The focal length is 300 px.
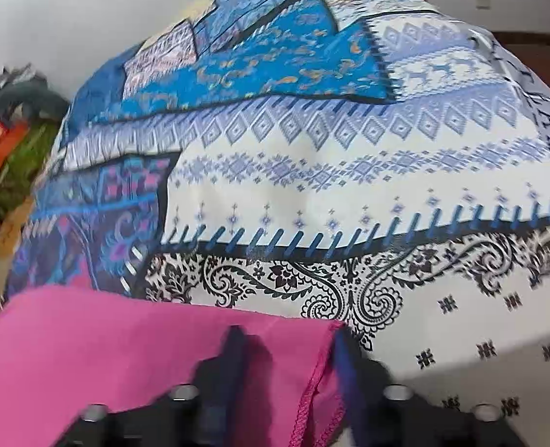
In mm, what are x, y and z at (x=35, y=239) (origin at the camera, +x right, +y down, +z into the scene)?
(-209, 5, 203)

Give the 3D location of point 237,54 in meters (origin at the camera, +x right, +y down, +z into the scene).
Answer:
(-0.035, -0.154, 0.242)

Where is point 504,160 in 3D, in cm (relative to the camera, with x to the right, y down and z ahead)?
(11.7, -3.7, 12.1)

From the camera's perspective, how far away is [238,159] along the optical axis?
17.4 cm

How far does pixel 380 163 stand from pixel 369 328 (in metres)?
0.09

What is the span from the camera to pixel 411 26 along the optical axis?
206 millimetres

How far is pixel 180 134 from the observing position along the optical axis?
200 mm

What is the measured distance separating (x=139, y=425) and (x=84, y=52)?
5.643 ft

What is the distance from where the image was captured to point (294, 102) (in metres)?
0.20

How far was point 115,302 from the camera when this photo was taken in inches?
5.09

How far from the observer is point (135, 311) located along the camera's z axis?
0.404ft

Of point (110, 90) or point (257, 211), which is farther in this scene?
point (110, 90)

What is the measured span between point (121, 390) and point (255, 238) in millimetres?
98

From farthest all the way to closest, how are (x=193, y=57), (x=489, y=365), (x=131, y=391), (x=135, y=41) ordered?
(x=135, y=41) > (x=193, y=57) > (x=131, y=391) > (x=489, y=365)

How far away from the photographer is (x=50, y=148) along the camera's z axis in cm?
129.1

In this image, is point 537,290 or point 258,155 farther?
point 258,155

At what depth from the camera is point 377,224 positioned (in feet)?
0.46

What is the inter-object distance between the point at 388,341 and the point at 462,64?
20.6 cm

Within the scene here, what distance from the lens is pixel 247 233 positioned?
0.512 feet

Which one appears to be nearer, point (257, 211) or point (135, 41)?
point (257, 211)

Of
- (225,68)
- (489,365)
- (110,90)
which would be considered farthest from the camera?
(110,90)

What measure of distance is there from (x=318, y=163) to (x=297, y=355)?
11.2cm
